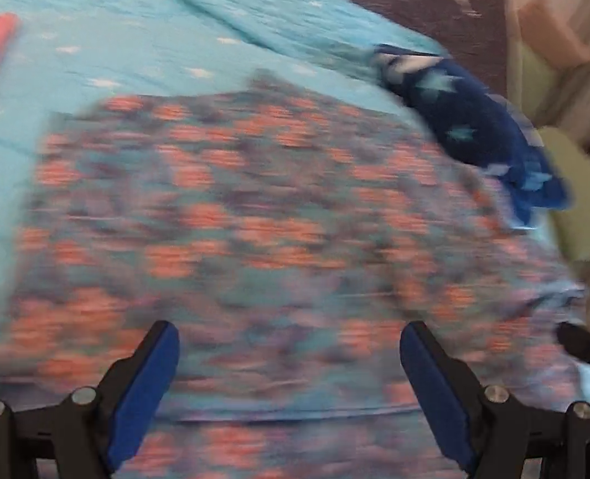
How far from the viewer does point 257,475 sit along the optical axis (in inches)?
3.78

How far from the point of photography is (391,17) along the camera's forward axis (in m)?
0.698

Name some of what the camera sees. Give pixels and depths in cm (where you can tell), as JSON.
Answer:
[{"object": "turquoise bedspread", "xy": [25, 33]}, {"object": "dark blue starred garment", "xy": [469, 126], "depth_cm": 33.0}]

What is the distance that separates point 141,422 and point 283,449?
56 mm

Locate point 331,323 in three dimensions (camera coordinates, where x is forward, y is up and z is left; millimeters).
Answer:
(150, -38, -16)

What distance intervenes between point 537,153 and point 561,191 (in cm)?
6.8

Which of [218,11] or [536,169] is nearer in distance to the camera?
[536,169]

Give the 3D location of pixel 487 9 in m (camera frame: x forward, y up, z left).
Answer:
(0.788, 0.751, -0.633)

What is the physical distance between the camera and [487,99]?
13.35 inches

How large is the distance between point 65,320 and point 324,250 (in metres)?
0.127

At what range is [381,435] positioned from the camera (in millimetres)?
124

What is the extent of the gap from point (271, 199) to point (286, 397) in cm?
10.7

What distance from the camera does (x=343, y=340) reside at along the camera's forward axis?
14.7 cm

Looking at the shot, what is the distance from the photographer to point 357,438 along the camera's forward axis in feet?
0.392

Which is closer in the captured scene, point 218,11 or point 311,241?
point 311,241

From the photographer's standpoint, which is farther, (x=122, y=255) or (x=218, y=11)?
(x=218, y=11)

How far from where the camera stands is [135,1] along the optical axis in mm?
435

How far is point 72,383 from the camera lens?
3.43 inches
